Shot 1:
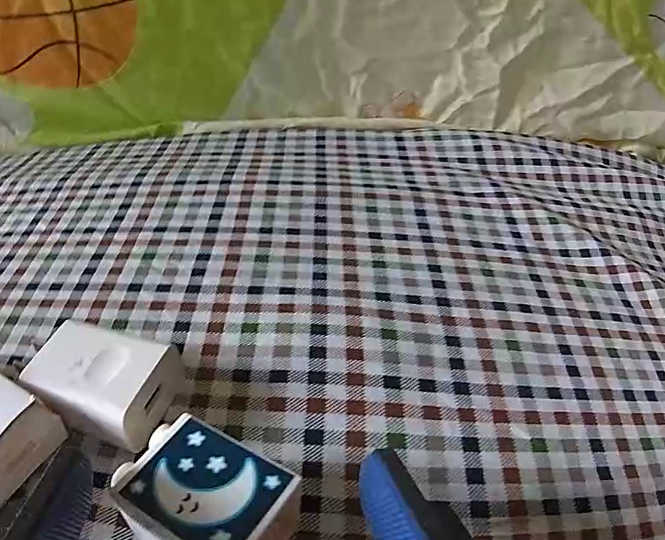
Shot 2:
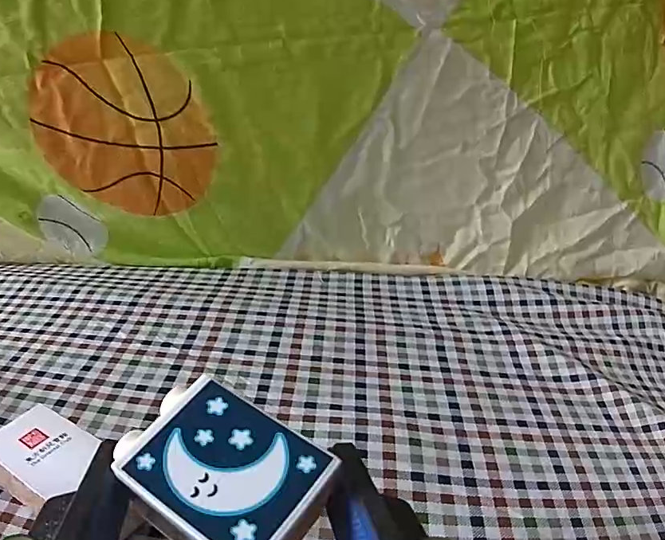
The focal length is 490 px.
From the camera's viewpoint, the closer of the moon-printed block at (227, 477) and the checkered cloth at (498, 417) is the moon-printed block.
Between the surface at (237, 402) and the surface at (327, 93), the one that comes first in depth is the surface at (237, 402).
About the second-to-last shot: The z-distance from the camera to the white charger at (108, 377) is 14 centimeters.
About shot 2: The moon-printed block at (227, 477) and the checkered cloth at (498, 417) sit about 21 centimeters from each other.
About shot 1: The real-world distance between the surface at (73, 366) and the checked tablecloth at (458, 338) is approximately 15 centimeters.
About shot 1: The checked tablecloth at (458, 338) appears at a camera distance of 20 centimeters.
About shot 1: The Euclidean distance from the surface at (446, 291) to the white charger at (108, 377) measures 15 centimeters.
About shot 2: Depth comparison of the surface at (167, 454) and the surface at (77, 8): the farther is the surface at (77, 8).
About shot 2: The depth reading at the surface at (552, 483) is 21 centimeters.
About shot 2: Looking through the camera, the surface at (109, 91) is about 33 centimeters away.
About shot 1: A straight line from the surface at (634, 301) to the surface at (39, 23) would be 39 centimeters long.
